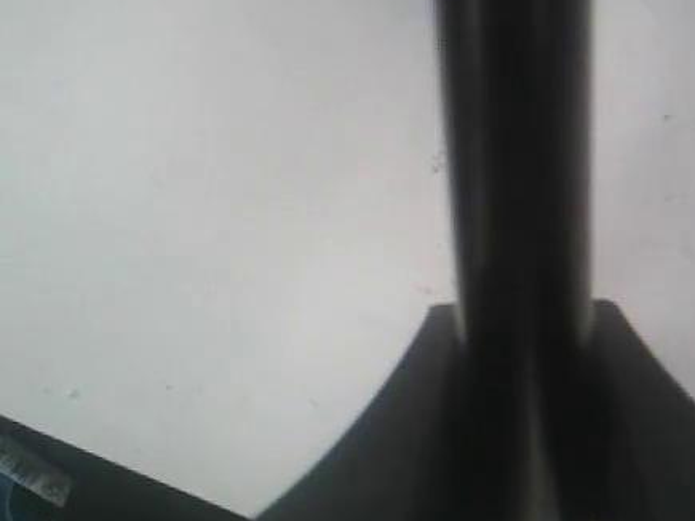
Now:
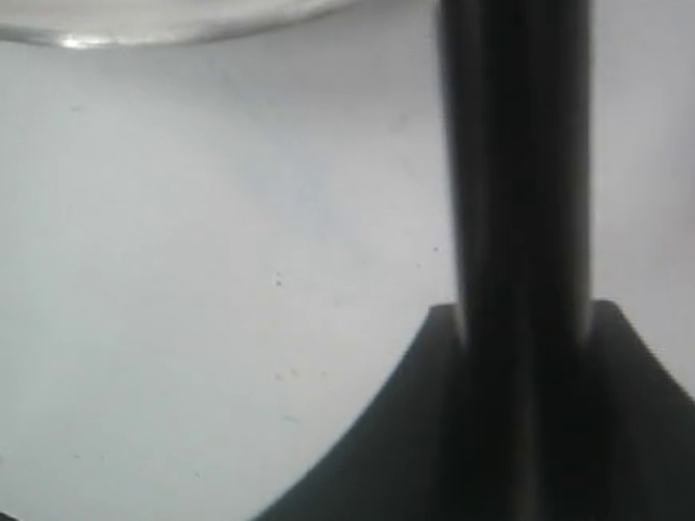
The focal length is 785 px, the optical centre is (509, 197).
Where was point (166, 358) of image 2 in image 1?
[272, 272]
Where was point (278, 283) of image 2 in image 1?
[420, 170]
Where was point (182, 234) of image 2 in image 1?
[291, 109]
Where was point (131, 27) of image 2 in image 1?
out of view
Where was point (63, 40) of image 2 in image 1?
out of view
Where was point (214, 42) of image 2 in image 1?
out of view
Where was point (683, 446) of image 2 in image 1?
on the gripper
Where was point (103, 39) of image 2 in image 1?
out of view
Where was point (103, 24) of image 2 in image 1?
out of view
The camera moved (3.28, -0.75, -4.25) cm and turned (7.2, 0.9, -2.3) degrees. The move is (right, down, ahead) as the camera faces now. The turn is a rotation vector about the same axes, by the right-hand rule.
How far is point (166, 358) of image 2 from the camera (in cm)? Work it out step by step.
Match in image 1: (272, 272)
Lens distortion: small
Without the rotation = (272, 272) rotated by (-7.2, -0.9, 2.3) degrees = (249, 364)
Parallax in x = 249 - 166 = 83 px
Pixels from centre = 249 - 509 = -260 px
Depth = (focal length * move right - pixels from centre * move ahead) / parallax = (785 * 3.28 - (-260) * (-4.25)) / 83 = (2574.8 - 1105) / 83 = 1469.8 / 83 = 17.7 cm
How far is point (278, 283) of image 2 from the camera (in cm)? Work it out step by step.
Match in image 1: (420, 170)
Lens distortion: small
Without the rotation = (420, 170) rotated by (-7.2, -0.9, 2.3) degrees = (406, 265)
Parallax in x = 406 - 278 = 128 px
Pixels from centre = 406 - 509 = -103 px
Depth = (focal length * move right - pixels from centre * move ahead) / parallax = (785 * 3.28 - (-103) * (-4.25)) / 128 = (2574.8 - 437.75) / 128 = 2137.05 / 128 = 16.7 cm
